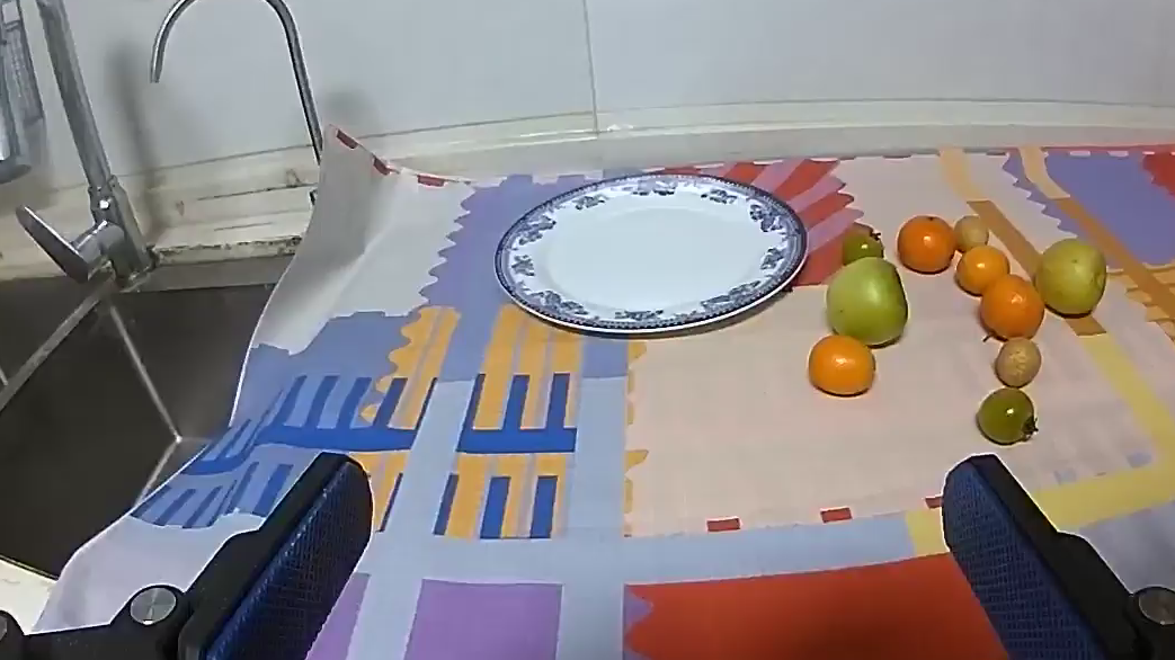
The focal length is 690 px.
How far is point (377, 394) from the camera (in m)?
0.374
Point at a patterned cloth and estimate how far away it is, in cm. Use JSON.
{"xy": [777, 624], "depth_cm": 24.0}
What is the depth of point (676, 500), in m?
0.300
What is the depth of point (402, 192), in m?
0.581
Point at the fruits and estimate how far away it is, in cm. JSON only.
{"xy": [1011, 309], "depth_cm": 36.4}
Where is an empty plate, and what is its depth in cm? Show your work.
Position in the image: (540, 275)
Opposite edges: (496, 255), (804, 255)
Size in pixels = 804 − 496 = 308 px
True size ≈ 21.5 cm
Depth = focal length × true size ÷ size in pixels = 690 × 21.5 ÷ 308 = 48.2 cm
